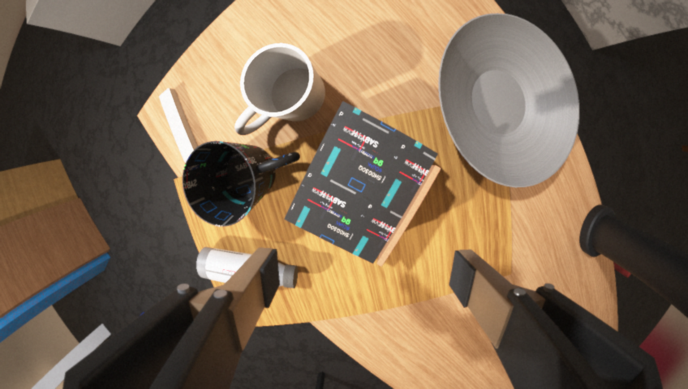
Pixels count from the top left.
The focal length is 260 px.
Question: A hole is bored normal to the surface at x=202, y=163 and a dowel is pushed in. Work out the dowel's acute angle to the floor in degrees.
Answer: 5 deg

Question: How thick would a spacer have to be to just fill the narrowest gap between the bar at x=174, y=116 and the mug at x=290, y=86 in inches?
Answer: 4 inches

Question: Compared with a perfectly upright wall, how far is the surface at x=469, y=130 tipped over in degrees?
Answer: 52 deg

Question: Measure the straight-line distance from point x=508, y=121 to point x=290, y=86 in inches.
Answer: 11 inches

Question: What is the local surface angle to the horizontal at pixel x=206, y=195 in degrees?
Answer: 85 deg

